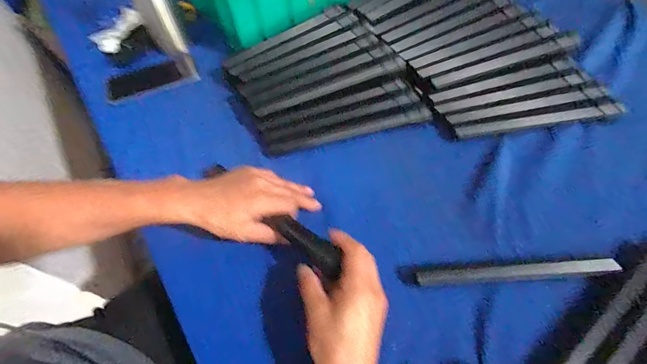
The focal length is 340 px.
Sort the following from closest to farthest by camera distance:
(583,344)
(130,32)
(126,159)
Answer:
(583,344)
(126,159)
(130,32)

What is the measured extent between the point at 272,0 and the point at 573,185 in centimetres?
54.2

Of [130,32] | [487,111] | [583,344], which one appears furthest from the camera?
[130,32]

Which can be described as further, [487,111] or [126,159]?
[126,159]

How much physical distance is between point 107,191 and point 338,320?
280mm

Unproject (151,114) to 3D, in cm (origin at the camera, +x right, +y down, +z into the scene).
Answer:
(-30.2, -11.8, 59.3)

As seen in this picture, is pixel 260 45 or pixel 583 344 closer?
pixel 583 344

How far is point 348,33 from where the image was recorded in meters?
0.589

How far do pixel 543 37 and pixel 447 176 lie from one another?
302mm

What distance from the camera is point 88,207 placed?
35.6 cm

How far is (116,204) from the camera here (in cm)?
36.3

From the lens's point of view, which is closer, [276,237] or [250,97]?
[276,237]

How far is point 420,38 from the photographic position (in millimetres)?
587

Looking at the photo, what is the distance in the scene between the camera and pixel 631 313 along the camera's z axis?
346 millimetres

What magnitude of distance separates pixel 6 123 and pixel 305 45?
90.9 centimetres

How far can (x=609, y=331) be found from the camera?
1.117 ft

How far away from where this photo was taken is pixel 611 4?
61.9cm

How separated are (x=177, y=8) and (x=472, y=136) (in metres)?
0.556

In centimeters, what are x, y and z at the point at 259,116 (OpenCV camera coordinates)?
(-10.0, -10.3, 53.3)

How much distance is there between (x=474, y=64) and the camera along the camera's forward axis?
545mm

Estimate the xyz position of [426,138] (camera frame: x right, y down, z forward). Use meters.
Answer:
(0.155, -0.065, 0.505)

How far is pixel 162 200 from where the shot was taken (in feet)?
1.222

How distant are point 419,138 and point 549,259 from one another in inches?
8.90
